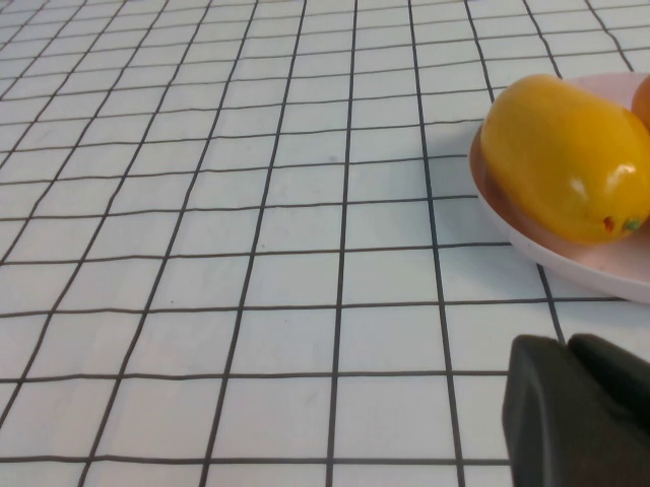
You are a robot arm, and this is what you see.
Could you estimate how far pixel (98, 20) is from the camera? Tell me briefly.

Its depth is about 64.0 centimeters.

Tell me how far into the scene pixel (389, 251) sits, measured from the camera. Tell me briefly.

31.9 centimeters, roughly.

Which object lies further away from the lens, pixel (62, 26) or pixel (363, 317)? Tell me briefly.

It would be pixel (62, 26).

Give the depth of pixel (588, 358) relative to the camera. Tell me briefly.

About 9.8 centimeters.

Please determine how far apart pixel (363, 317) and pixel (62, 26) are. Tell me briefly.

~52.8 centimeters

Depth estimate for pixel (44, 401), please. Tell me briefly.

It's 27.8 centimeters away.

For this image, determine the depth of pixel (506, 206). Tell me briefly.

Its depth is about 31.6 centimeters.

